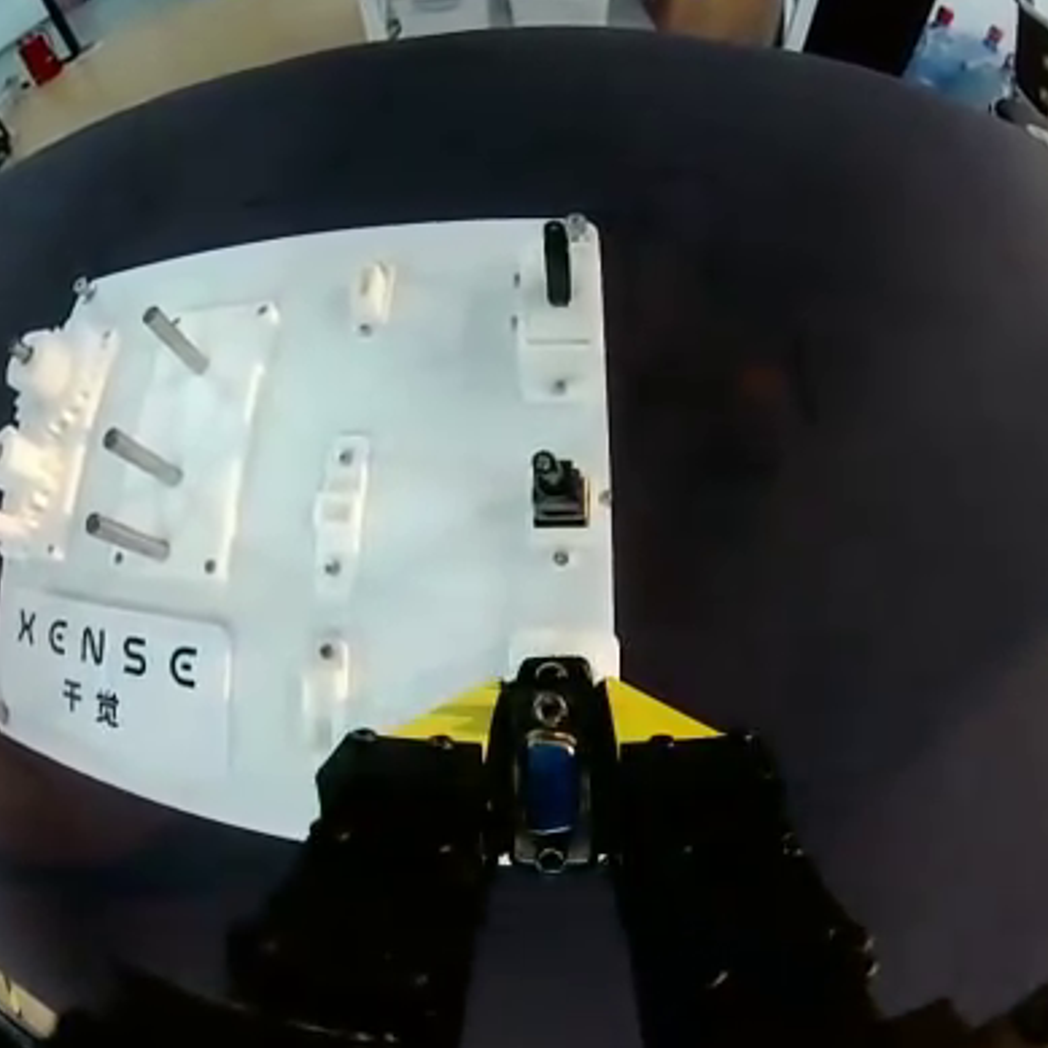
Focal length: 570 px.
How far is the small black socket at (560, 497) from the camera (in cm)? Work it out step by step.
Actual size ≈ 2.0 cm
Edge pixels: (560, 459), (560, 526)
Size in pixels = 526 − 459 = 67 px
Distance = focal length × actual size / size in pixels = 570 × 2.0 / 67 = 17.0 cm
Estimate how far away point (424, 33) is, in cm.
109.3
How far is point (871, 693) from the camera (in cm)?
17.6
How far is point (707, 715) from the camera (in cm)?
17.4
